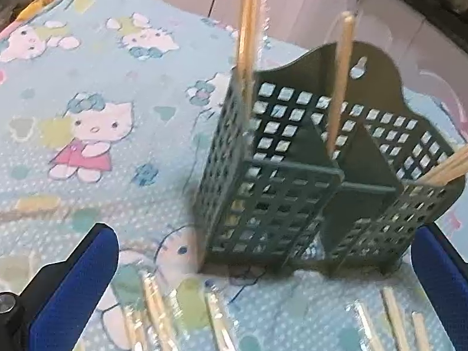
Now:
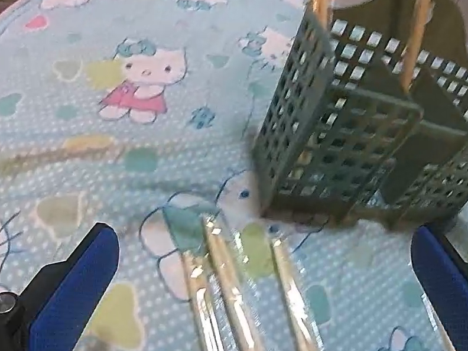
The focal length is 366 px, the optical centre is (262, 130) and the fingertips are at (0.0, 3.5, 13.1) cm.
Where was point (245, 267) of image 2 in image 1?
[181, 320]
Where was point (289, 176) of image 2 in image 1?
[220, 235]
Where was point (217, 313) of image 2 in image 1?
out of view
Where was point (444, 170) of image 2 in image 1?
[379, 222]
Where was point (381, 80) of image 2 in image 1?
[310, 139]
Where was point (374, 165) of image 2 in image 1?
[302, 224]
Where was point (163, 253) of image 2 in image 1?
[106, 307]
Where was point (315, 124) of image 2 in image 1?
[236, 191]
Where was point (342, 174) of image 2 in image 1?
[271, 232]
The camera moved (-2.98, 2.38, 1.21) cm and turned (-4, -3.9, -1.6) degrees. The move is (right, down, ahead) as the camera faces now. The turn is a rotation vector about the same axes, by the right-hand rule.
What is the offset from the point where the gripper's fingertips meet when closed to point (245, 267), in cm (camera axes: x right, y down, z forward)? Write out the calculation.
Match in image 1: (181, 320)
Lens distortion: too large to triangulate
Estimated depth ~ 20.1 cm
Right of the camera ~ -1.0 cm
Down from the camera ~ 8.0 cm
From the fingertips = (right, down, depth) - fingertips = (-1.0, 8.0, 20.1) - (0.0, 3.5, 13.1) = (-1.0, 4.5, 7.0) cm
Would closing now pinch that exact spot? no
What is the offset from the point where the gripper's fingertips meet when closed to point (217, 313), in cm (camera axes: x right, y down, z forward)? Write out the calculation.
Match in image 1: out of view, so can't triangulate
Estimated depth ~ 17.4 cm
Right of the camera ~ -2.3 cm
Down from the camera ~ 9.6 cm
From the fingertips = (right, down, depth) - fingertips = (-2.3, 9.6, 17.4) - (0.0, 3.5, 13.1) = (-2.3, 6.1, 4.3) cm
Would closing now pinch that exact spot? no
